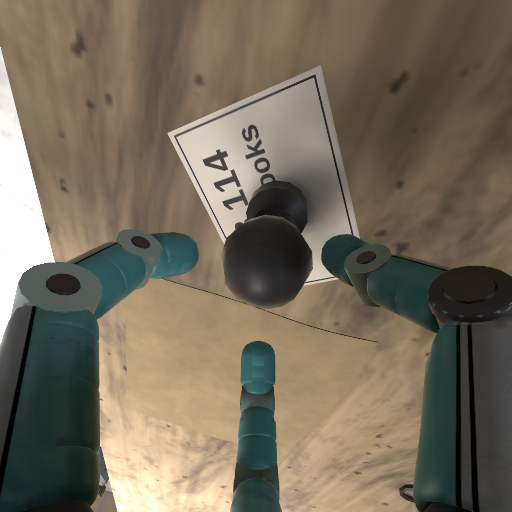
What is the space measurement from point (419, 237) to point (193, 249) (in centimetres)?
16.8

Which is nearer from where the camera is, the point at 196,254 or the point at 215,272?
the point at 196,254

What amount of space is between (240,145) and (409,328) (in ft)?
0.701

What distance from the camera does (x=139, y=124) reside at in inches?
7.53

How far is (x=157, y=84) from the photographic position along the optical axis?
0.576ft

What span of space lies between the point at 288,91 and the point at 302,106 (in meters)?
0.012

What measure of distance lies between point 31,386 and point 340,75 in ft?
0.608

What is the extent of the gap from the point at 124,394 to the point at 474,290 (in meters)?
0.471

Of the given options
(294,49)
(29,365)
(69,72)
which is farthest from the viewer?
(69,72)

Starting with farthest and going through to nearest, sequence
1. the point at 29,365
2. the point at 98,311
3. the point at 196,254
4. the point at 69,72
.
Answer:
the point at 69,72 > the point at 196,254 > the point at 98,311 > the point at 29,365

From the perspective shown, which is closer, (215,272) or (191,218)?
(191,218)

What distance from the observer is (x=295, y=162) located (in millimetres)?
188

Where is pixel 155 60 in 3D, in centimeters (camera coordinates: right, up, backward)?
(-6.0, 11.6, -16.8)

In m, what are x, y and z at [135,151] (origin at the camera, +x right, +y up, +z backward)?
(-0.086, 0.074, -0.202)

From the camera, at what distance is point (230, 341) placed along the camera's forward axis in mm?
306

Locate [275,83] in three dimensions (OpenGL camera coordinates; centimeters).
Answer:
(1.1, 10.0, -16.5)

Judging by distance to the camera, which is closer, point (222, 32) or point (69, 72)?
point (222, 32)

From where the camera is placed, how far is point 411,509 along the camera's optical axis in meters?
0.489

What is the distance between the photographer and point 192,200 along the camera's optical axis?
0.713 ft

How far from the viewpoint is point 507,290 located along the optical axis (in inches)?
2.45

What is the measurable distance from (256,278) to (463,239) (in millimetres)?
163

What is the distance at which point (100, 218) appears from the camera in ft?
0.792

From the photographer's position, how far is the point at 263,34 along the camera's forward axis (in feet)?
0.503
